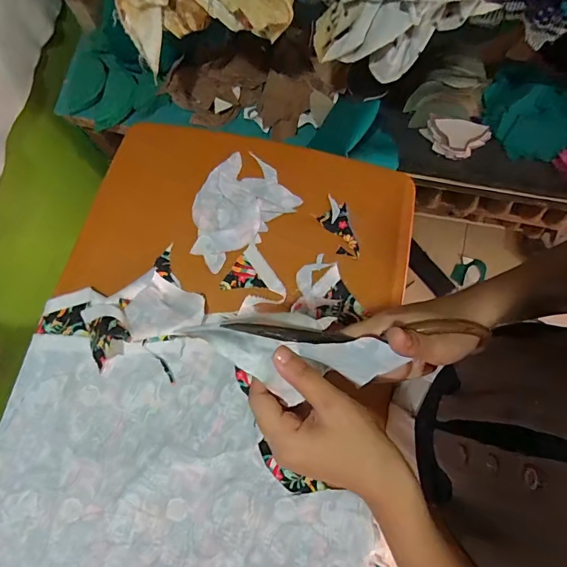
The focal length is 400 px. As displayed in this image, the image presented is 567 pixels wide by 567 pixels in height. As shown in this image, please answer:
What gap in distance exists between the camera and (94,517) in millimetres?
485

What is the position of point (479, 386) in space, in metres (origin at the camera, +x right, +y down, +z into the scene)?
(0.157, 0.083, 0.320)

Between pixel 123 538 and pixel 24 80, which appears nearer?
pixel 123 538

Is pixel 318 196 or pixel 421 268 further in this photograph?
pixel 421 268

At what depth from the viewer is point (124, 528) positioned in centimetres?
48.1

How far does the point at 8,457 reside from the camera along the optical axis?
0.509 metres

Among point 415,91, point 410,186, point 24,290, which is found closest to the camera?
point 410,186

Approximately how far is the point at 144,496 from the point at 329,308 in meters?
0.331

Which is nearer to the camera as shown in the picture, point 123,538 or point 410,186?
point 123,538

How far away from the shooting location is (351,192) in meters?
0.591

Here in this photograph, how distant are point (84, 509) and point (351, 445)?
41.7cm

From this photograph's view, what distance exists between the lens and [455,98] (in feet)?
2.261

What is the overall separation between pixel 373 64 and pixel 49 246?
77.3cm

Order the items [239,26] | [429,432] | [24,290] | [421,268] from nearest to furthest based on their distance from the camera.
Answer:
[429,432] → [239,26] → [24,290] → [421,268]

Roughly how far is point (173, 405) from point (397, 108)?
625 millimetres

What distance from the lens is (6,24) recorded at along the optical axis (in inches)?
27.08

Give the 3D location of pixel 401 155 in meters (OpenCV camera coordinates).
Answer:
(0.209, -0.226, 0.702)

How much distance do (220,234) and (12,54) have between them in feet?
1.745

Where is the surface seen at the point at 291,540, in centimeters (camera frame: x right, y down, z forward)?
(1.0, 30.2, 46.6)

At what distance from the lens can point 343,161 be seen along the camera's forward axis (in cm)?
61.0

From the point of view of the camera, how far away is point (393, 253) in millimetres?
568

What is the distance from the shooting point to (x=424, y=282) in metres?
1.250

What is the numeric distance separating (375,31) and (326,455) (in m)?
0.495
